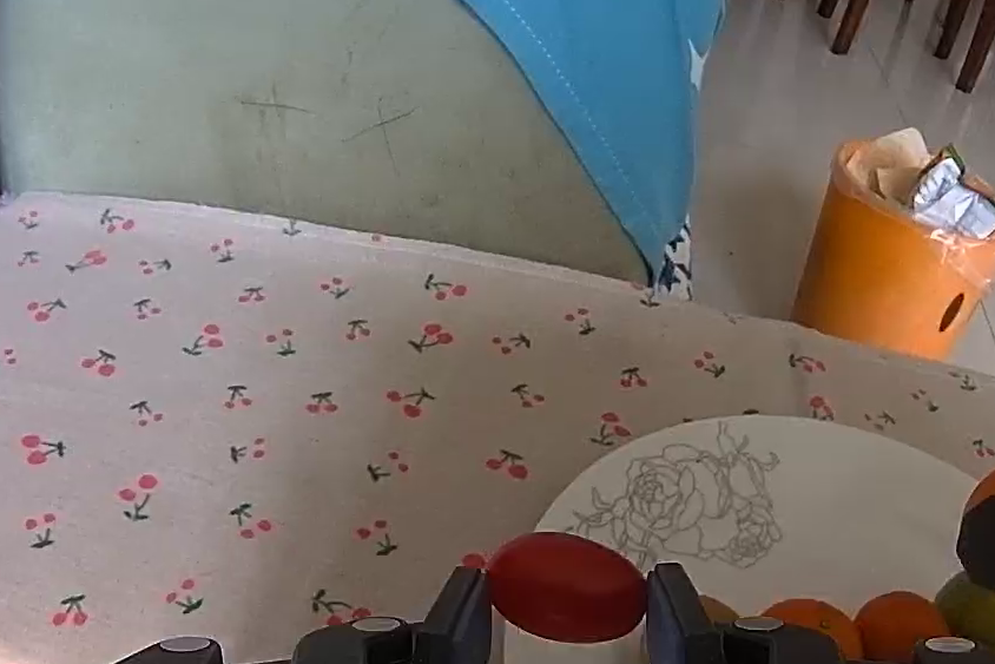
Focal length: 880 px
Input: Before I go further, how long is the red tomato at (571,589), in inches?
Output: about 1.0 in
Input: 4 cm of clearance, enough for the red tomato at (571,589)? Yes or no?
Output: yes
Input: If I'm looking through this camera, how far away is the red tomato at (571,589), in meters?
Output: about 0.138 m
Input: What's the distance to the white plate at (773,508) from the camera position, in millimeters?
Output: about 294 mm
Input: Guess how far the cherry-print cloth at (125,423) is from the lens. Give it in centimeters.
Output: about 27.0 cm
